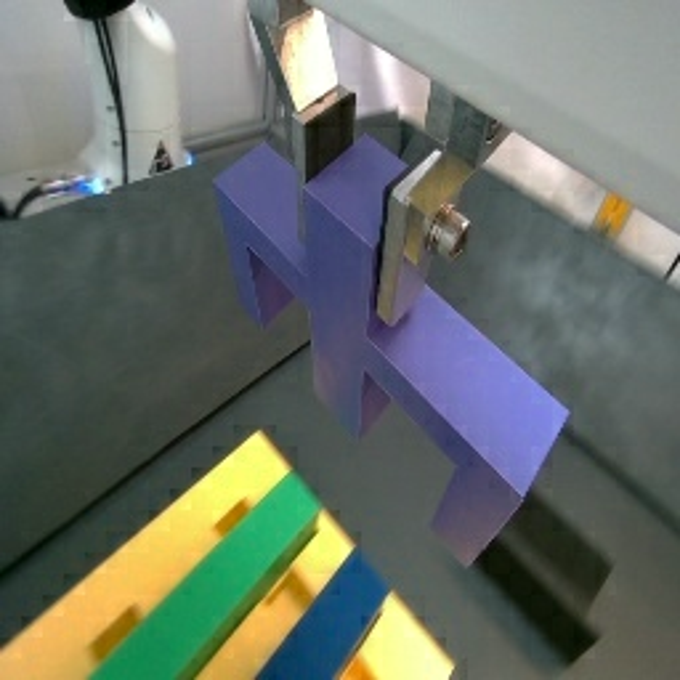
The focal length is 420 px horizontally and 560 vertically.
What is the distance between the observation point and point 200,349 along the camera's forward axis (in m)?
0.470

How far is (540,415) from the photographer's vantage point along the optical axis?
0.443 ft

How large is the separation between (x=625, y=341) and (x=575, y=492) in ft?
0.577

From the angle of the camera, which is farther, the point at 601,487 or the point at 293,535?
the point at 601,487

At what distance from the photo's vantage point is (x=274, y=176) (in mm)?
188

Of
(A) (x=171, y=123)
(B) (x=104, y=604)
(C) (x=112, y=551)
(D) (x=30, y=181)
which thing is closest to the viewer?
(B) (x=104, y=604)

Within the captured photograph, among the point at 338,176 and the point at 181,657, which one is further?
the point at 181,657

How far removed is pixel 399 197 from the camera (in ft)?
0.352

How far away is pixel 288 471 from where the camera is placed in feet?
1.281

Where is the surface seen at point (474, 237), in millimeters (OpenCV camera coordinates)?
(225, -125, 658)

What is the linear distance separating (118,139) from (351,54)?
46.6cm

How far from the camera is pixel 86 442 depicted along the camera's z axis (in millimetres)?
391

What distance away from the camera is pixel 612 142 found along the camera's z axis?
6.0 cm

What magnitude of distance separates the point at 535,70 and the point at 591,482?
0.573m

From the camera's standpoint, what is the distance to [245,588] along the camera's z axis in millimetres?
298

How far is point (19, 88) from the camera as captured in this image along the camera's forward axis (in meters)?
0.712

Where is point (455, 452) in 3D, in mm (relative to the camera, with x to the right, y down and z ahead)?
(41, 28, 139)

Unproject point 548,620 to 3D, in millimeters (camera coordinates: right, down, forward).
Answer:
(206, 198, 391)

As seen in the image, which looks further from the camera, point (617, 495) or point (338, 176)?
point (617, 495)

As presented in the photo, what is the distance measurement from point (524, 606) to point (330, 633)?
227 millimetres

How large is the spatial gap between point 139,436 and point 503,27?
1.432ft

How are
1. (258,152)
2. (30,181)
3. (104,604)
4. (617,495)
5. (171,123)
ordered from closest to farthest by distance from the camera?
1. (258,152)
2. (104,604)
3. (617,495)
4. (171,123)
5. (30,181)

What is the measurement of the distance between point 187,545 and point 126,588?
48 millimetres
